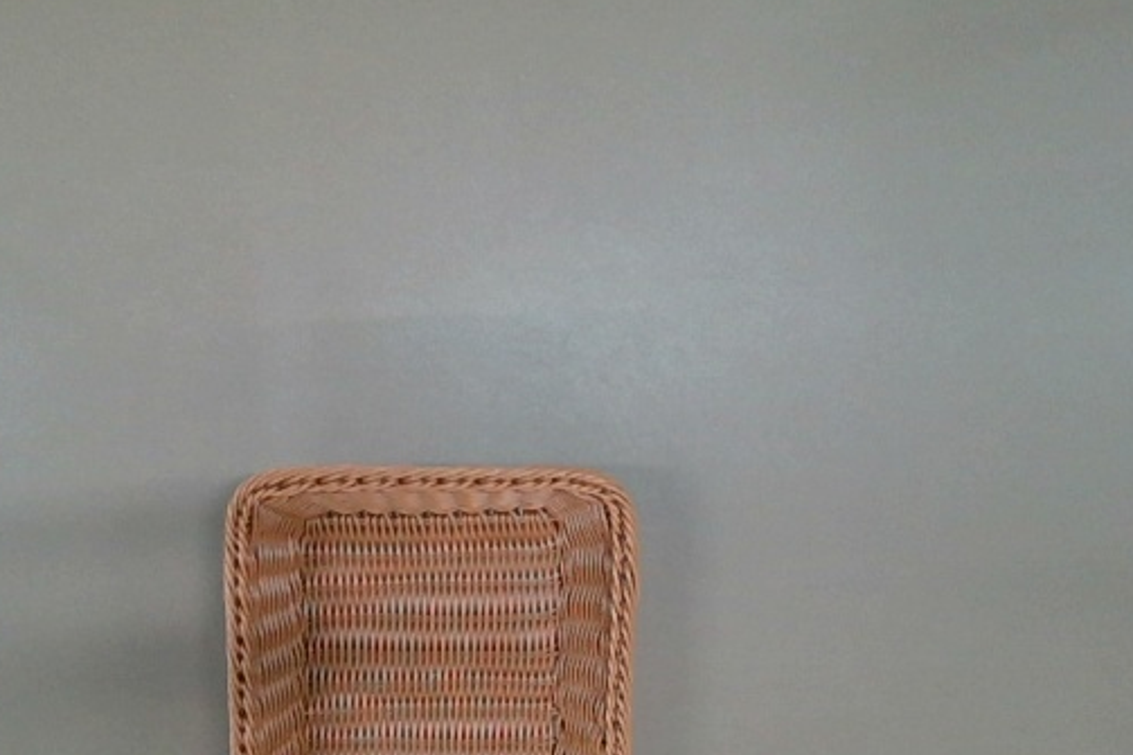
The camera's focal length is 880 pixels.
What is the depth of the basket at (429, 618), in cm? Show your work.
True span: about 23.7 cm
Edges: (233, 734), (627, 734)
Span in the image = 627 - 233 = 394 px
Distance = focal length * true span / span in the image = 880 * 23.7 / 394 = 52.9 cm
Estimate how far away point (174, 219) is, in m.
0.540
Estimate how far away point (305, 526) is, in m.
0.558
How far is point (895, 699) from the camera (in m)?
0.592
